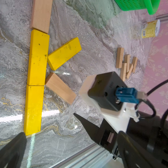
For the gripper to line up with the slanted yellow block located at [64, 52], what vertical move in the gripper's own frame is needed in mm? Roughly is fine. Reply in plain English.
On the wrist cam picture, the slanted yellow block located at [64, 52] is away from where the fingers aim, vertically, by 50 mm up.
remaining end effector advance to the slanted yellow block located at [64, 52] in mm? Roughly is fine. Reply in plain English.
In the pointing direction, the distance still to close between the jaws and the slanted yellow block located at [64, 52] is 146 mm.
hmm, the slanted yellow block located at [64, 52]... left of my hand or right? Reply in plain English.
In this image, the slanted yellow block located at [64, 52] sits on the gripper's left.
